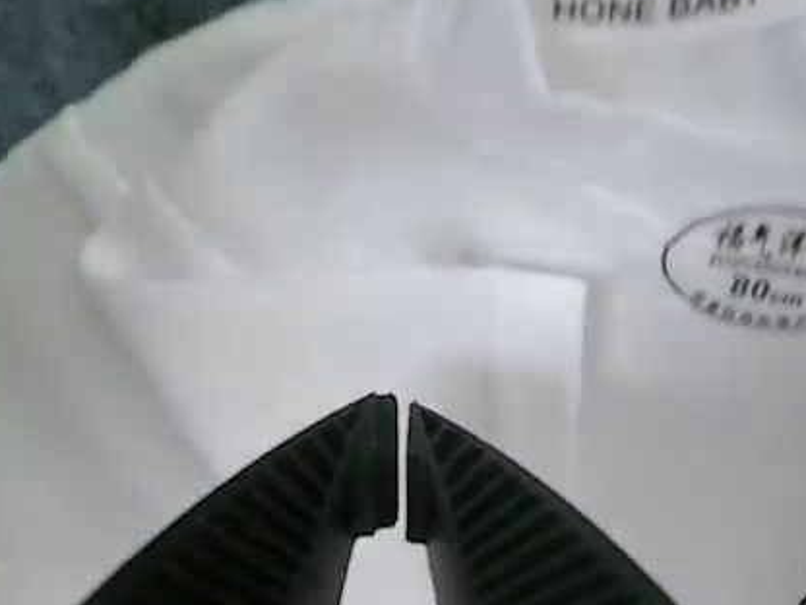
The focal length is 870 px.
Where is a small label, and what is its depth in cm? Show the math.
Location: (772, 268)
Edges: (775, 206), (775, 328)
Apparent span = 328 - 206 = 122 px
Physical span ≈ 2.2 cm
Distance from the camera = focal length × physical span / apparent span = 870 × 2.2 / 122 = 15.7 cm
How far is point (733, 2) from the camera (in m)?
0.132
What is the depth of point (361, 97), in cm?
13.6
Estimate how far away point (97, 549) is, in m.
0.183
